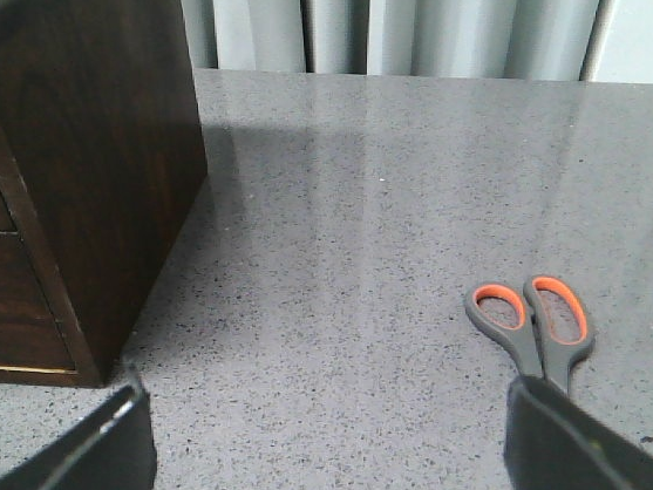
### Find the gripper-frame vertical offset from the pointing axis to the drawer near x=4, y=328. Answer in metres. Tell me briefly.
You'd move 0.071 metres down.

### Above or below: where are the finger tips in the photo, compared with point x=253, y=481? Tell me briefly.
In the photo, the finger tips are above point x=253, y=481.

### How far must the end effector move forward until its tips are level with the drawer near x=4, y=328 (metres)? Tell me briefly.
The drawer near x=4, y=328: 0.183 metres.

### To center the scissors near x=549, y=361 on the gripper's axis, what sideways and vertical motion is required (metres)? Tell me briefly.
The gripper should go 0.133 metres right and 0.104 metres down.

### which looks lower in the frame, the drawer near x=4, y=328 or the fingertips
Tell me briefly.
The fingertips are lower in the frame.

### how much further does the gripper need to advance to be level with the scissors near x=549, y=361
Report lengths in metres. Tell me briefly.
About 0.201 metres.

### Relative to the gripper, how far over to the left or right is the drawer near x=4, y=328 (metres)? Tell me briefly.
0.173 metres left to line up with the drawer near x=4, y=328.

